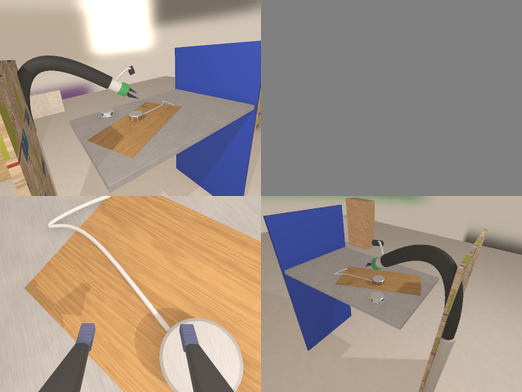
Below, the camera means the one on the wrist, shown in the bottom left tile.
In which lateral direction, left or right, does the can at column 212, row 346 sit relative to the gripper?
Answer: right
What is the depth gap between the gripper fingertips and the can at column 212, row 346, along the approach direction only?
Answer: 3.4 centimetres
